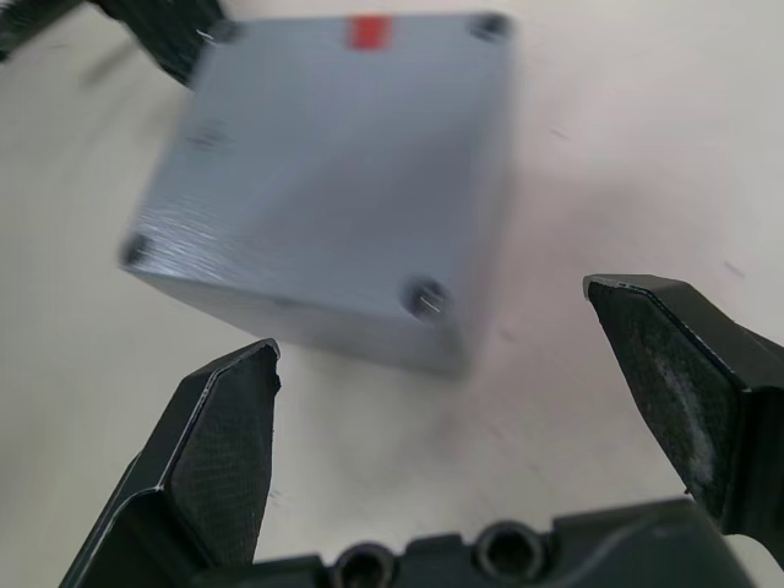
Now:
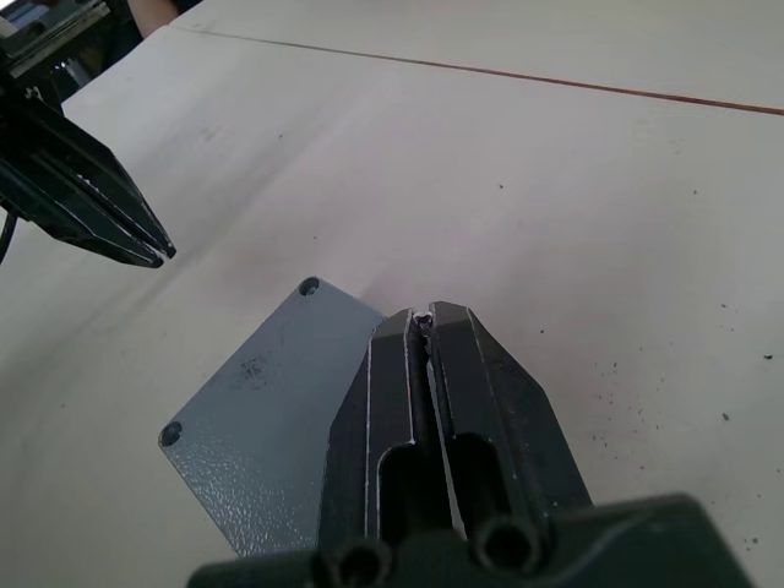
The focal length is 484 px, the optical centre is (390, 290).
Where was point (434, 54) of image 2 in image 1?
out of view
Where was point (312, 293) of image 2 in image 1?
moved
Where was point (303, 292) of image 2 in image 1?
moved
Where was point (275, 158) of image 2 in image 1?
out of view
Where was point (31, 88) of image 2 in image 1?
out of view
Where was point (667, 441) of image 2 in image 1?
[700, 280]
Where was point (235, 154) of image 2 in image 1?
out of view
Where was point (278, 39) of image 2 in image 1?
out of view
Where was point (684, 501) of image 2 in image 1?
on the gripper
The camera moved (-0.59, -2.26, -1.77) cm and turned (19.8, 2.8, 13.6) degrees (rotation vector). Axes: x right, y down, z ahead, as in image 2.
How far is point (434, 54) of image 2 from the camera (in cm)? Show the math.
Match in image 1: out of view, so can't triangulate
Estimated depth ≈ 31.0 cm
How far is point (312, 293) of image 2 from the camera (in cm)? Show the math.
Match in image 1: it moved, so can't triangulate
Estimated depth ≈ 14.6 cm
